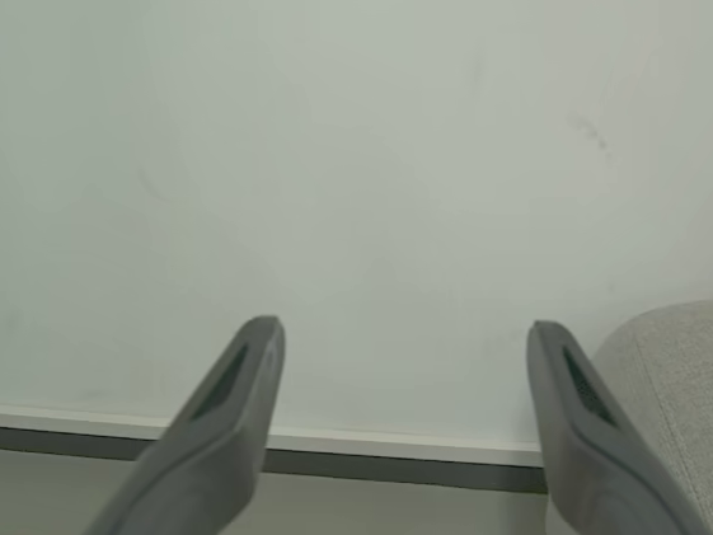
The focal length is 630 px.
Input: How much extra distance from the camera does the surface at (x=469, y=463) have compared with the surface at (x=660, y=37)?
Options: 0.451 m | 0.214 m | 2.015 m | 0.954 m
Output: 0.214 m
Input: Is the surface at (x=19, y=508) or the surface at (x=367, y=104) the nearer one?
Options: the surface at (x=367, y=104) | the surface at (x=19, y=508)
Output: the surface at (x=367, y=104)
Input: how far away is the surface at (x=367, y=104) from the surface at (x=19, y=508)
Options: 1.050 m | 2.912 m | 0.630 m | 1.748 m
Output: 0.630 m
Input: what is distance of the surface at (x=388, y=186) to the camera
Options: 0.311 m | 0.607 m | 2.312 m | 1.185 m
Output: 0.607 m
